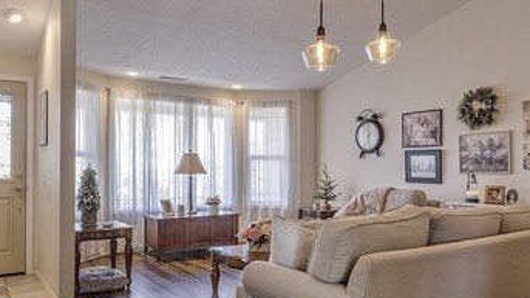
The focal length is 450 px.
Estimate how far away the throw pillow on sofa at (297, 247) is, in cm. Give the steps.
Edges: (298, 219), (289, 268)
Physical size ≈ 26.9 cm
Size in the image = sqrt((298 - 289)^2 + (268 - 219)^2) = 50 px
Depth = focal length * physical size / size in the image = 450 * 26.9 / 50 = 242.1 cm
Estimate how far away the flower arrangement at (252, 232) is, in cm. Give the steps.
Edges: (237, 235), (271, 234)
Physical size ≈ 28.1 cm
Size in the image = sqrt((271 - 237)^2 + (235 - 234)^2) = 34 px
Depth = focal length * physical size / size in the image = 450 * 28.1 / 34 = 371.9 cm
